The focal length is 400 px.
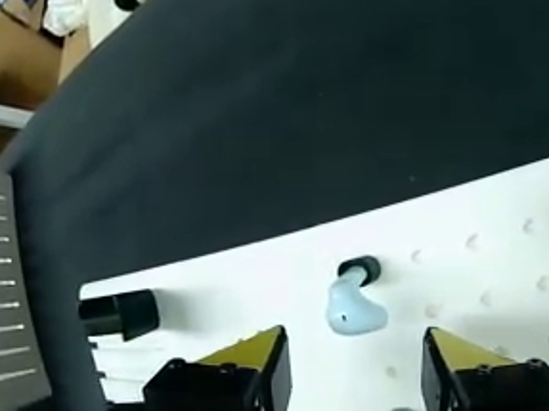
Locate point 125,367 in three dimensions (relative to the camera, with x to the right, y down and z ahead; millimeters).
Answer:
(-94, 98, 221)

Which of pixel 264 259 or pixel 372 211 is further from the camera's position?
pixel 264 259

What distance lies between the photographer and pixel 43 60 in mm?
1221

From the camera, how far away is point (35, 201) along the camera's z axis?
0.312m

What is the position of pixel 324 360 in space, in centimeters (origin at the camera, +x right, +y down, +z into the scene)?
(1.7, 6.1, 14.9)

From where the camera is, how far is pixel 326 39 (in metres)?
0.160

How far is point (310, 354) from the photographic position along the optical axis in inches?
6.00

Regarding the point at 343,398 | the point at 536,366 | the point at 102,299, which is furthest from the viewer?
the point at 102,299

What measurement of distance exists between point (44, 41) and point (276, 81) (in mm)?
1376

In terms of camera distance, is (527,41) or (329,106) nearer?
(527,41)

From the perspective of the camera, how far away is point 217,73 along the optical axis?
0.633 ft

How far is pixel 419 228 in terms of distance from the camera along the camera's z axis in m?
0.130

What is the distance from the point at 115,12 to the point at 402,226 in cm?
61.9

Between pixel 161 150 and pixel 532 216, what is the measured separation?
18.0 cm

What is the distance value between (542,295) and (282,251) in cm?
9.8

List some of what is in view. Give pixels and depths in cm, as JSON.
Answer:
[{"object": "board", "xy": [540, 276], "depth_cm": 10.7}, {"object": "loose light blue earbud", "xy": [352, 304], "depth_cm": 10.9}]

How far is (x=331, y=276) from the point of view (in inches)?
5.81

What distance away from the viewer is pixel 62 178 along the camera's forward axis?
28.1 centimetres
